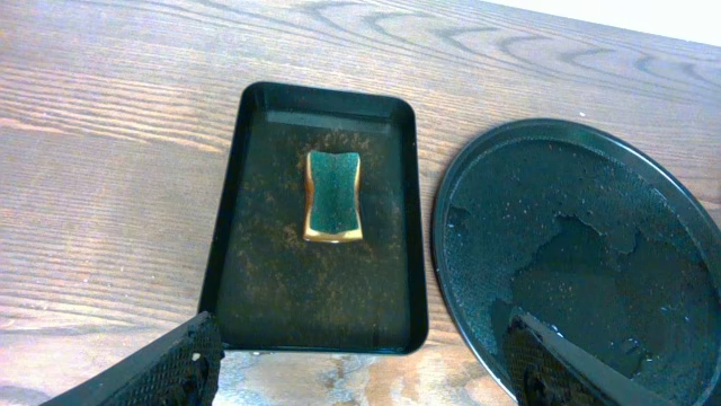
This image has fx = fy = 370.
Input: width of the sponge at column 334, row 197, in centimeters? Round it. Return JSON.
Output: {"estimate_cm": 5}
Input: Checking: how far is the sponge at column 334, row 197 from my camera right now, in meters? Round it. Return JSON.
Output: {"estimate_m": 0.36}
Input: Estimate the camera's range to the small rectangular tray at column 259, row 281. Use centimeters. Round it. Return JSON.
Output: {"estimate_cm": 34}
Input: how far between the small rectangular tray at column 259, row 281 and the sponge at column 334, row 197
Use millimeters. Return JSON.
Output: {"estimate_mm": 104}
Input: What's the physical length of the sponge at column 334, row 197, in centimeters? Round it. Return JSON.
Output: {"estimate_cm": 9}
